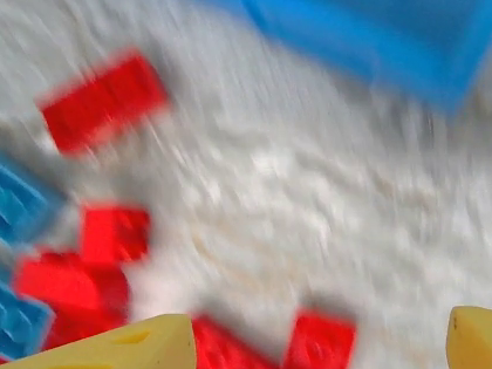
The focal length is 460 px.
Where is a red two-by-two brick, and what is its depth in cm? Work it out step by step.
Location: (91, 111)
Edges: (51, 135), (155, 72)
Size in pixels = √((155 - 51)² + (135 - 72)²) = 122 px
Real size ≈ 6.7 cm
Distance from the camera = focal length · real size / size in pixels = 460 · 6.7 / 122 = 25.3 cm
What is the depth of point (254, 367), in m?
0.220
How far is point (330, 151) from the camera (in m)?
0.252
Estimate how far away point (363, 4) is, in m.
0.262
